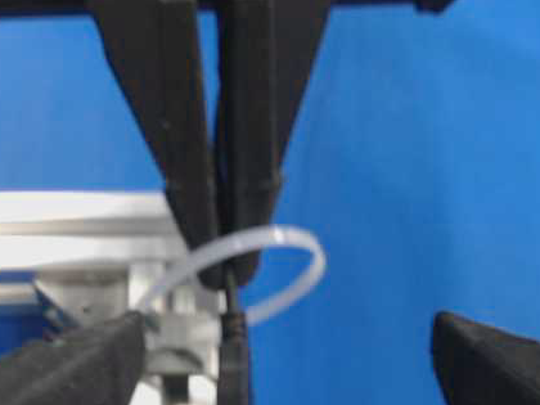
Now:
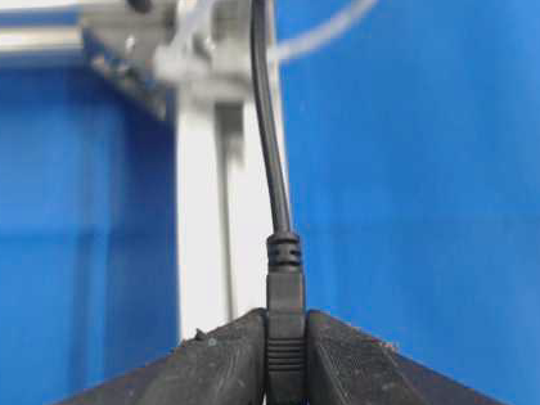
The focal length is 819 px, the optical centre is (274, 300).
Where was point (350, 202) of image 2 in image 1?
out of view
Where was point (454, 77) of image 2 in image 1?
[405, 323]
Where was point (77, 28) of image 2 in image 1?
[32, 283]
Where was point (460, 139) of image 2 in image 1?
[411, 389]
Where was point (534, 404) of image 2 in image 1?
out of view
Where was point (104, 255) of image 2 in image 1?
out of view
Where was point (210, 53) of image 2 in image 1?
[159, 326]
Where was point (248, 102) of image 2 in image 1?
[197, 374]
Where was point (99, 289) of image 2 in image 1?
out of view
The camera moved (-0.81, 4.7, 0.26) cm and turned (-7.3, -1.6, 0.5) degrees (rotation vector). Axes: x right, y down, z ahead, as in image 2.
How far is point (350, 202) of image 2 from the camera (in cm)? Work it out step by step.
Same point in image 1: out of view, so can't triangulate
Estimated depth ≈ 25.5 cm
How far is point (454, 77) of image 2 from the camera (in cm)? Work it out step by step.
Same point in image 1: (405, 323)
Lens distortion: small
Corrected for the turn = (405, 323) rotated by (7.3, 1.6, -0.5) degrees = (429, 217)
Disparity in y = 217 − 77 = 140 px
Pixels from centre = 217 − 300 = -83 px
Depth = (focal length × move down − pixels from centre × move ahead) ÷ disparity = (819 × 4.7 − (-83) × 0.26) ÷ 140 = (3849.3 − (-21.58)) ÷ 140 = 3870.88 ÷ 140 = 27.6 cm
